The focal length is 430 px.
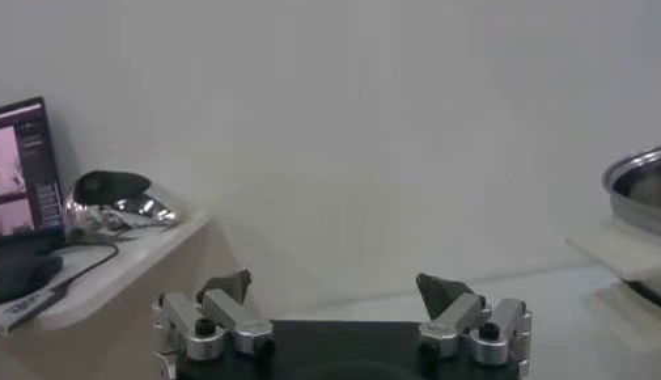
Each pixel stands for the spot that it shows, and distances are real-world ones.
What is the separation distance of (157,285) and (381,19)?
0.60 meters

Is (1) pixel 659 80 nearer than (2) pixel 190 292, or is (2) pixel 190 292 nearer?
(1) pixel 659 80

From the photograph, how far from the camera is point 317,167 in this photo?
0.70 m

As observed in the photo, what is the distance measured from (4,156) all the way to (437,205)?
76.5 cm

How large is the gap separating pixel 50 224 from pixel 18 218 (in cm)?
6.7

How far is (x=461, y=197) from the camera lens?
2.247ft

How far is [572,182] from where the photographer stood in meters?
0.66

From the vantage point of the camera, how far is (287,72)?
67.5 cm

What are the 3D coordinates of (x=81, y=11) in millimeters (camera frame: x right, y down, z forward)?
(-417, -299, 694)

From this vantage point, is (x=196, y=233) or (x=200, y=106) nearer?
(x=200, y=106)

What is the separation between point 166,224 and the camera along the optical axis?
2.276ft

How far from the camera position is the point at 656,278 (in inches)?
11.03

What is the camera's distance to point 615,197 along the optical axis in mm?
339

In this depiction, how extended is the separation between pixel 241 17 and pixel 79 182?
37.4 cm

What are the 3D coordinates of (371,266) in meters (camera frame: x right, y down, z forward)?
(0.067, 0.127, 0.727)

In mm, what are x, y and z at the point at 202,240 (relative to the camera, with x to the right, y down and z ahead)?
(-228, 89, 760)

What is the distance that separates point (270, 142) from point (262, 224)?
0.467ft

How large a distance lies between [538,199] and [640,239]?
38.0cm

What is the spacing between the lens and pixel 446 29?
2.082 ft

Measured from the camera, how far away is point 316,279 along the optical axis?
29.32 inches

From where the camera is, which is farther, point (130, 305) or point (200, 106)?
point (130, 305)
